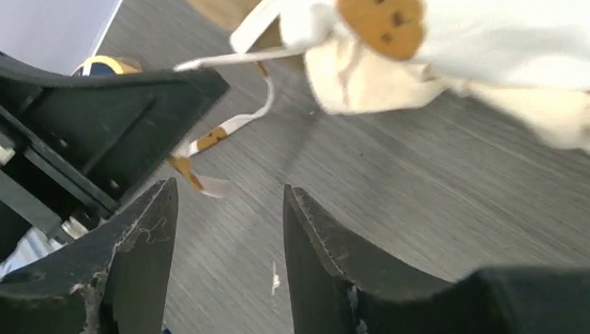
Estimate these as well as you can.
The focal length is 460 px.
> Guess how far the spot at pixel (409,14) is from the lens. Answer in a sentence.
Measured from the camera, the spot at pixel (409,14) is 151 mm away.
> I'd like the distance from the camera to the spot at pixel (544,56). Answer in a sentence.
The scene depth at the spot at pixel (544,56) is 141 mm.
> farther from camera: the spot at pixel (285,138) or the spot at pixel (100,260)? Answer in a sentence.
Depth comparison of the spot at pixel (285,138) and the spot at pixel (100,260): the farther is the spot at pixel (285,138).
> Which object lies further away from the lens, the spot at pixel (303,153) or the spot at pixel (26,96)? Answer in a sentence.
Measured from the camera, the farther of the spot at pixel (303,153) and the spot at pixel (26,96) is the spot at pixel (303,153).
> Tell me the distance from the viewpoint to the spot at pixel (576,227). Answer in a sentence.
The estimated depth of the spot at pixel (576,227) from the camera is 264 mm.
